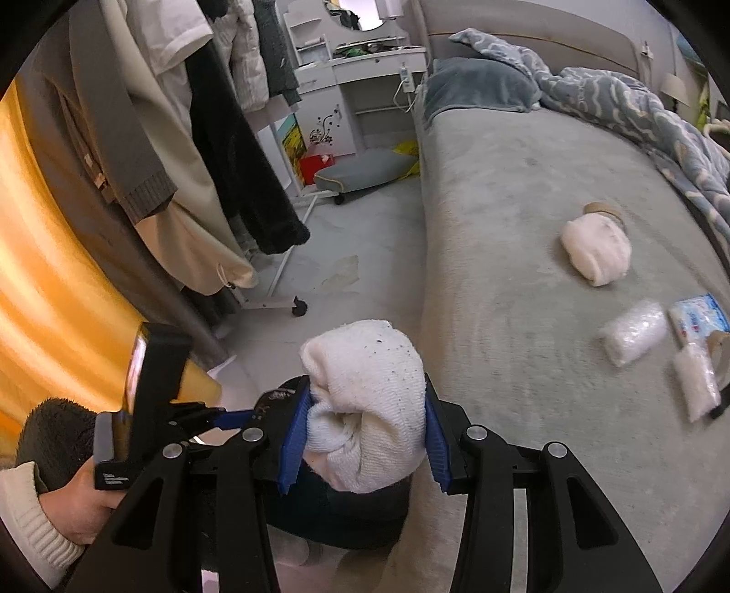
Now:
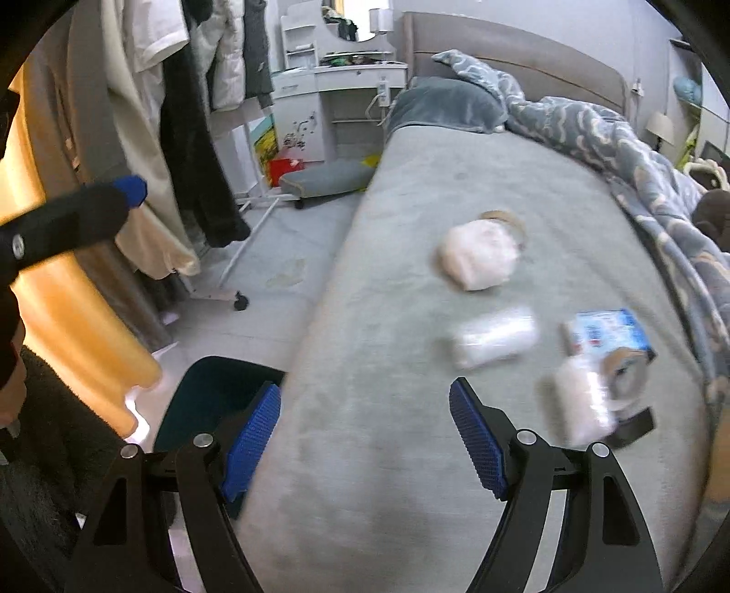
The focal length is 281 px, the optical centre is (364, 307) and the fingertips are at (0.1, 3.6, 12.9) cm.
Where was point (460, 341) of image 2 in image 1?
[617, 341]
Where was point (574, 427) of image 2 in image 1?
[695, 405]
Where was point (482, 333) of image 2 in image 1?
[633, 331]
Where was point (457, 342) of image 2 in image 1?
[613, 341]
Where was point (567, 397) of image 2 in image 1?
[687, 381]
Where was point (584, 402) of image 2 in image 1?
[701, 383]
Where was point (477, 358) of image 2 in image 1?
[632, 355]
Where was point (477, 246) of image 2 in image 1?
[600, 242]
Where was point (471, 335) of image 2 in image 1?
[626, 334]
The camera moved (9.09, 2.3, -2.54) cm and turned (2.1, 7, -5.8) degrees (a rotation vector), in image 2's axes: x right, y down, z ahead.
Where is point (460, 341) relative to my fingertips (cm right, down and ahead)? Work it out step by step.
In image 1: (617, 341)
Lens distortion: too large to triangulate
Estimated depth: about 18.1 cm
Right of the camera: about 6.5 cm
Down from the camera: about 2.3 cm
From the fingertips = (right, down, depth) - fingertips = (6.5, 2.3, 18.1) - (0.1, 3.6, 12.9) = (6.4, -1.3, 5.2) cm
If I closed now, would that point be between the fingertips? no
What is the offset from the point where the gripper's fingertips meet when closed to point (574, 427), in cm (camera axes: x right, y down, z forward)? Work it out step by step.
In image 1: (695, 405)
Lens distortion: too large to triangulate
Estimated depth: about 13.2 cm
Right of the camera: about 13.7 cm
Down from the camera: about 7.8 cm
From the fingertips = (right, down, depth) - fingertips = (13.7, 7.8, 13.2) - (0.1, 3.6, 12.9) = (13.6, 4.2, 0.3) cm
If I closed now, would that point be between the fingertips? no
